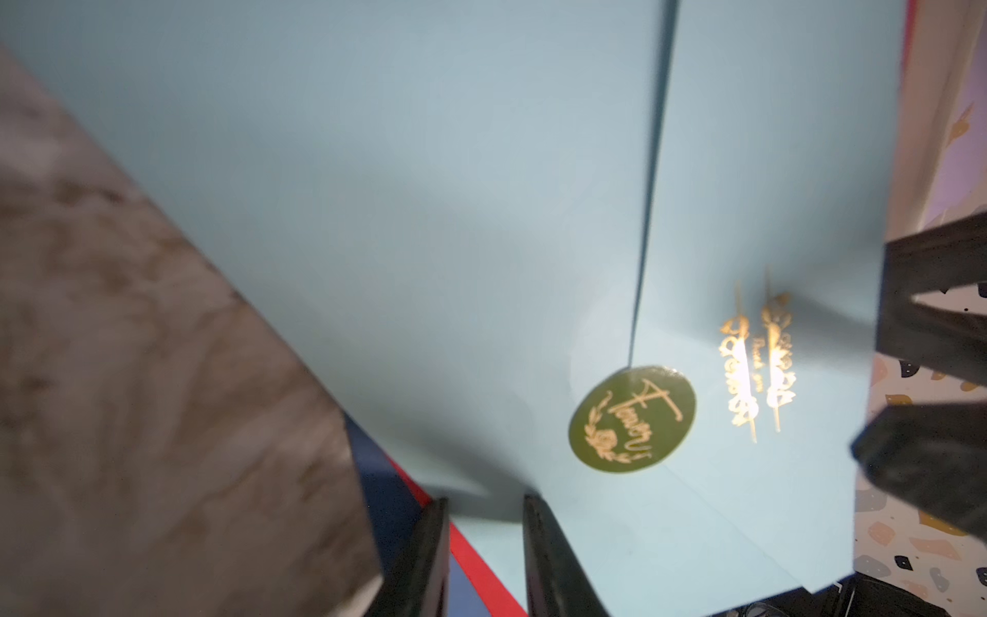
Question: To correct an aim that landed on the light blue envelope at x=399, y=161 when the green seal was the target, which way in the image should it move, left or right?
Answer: right

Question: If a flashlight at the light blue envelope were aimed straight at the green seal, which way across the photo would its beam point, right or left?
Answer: right

